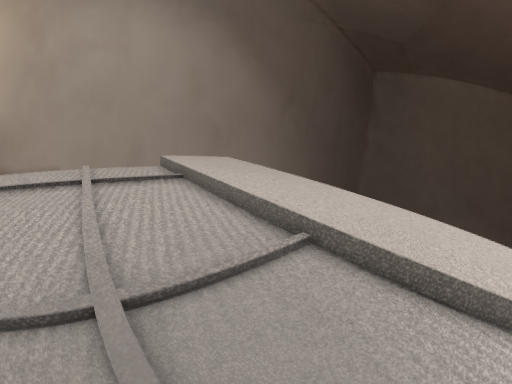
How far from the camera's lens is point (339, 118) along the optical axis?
3.309 metres

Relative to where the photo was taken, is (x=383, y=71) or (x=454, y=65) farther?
(x=383, y=71)

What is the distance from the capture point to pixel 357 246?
0.268 m

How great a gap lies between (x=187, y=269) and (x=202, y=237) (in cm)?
8.1

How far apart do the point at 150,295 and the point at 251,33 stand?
2.272 metres

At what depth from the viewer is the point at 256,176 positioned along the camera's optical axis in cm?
59.4

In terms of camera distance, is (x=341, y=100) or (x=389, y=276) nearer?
(x=389, y=276)

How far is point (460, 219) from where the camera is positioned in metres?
2.991

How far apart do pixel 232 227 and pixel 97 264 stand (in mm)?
216

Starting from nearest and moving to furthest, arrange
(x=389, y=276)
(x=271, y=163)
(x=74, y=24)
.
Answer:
(x=389, y=276) → (x=74, y=24) → (x=271, y=163)

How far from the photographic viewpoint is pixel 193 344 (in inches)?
5.09

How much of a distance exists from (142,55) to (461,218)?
5.410 metres

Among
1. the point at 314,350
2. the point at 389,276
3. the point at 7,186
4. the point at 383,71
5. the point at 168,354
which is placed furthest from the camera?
the point at 383,71

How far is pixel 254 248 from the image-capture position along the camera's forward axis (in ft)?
0.955

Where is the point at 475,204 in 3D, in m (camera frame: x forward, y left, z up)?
(2.737, -4.280, -0.244)

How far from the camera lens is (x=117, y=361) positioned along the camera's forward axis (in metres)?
0.085

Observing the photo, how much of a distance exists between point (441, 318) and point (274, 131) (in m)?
2.335

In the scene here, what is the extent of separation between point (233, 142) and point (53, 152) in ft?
5.007

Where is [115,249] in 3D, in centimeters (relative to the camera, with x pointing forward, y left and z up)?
(22.2, 17.1, -7.0)

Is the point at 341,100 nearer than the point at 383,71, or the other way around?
the point at 341,100

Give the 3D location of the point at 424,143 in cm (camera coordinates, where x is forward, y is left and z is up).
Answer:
(347.8, -343.8, 99.0)

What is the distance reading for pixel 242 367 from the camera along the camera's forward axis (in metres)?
0.117

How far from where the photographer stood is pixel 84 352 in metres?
0.089
